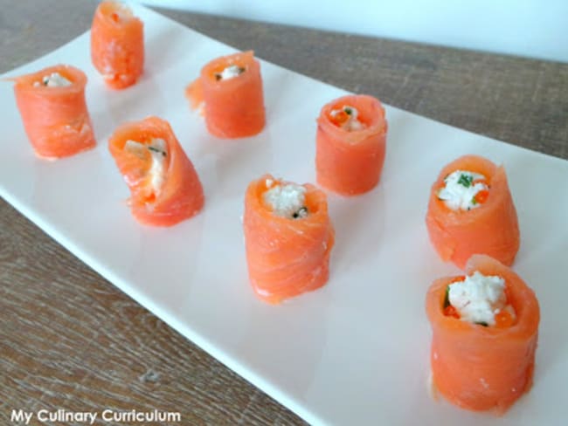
Question: From where this photo was taken, how far away is the smoked salmon roll at pixel (483, 335)?
Answer: 10.4in.

Question: To grasp the white goat cheese filling at pixel (479, 298), what opening width is needed?
Answer: 0.7in.

Question: How wide does the smoked salmon roll at pixel (483, 335) measure?
Answer: 1.1in.

Question: Work out how far the white goat cheese filling at pixel (479, 298) is from the camera's viewpoint.
Answer: 10.7in.

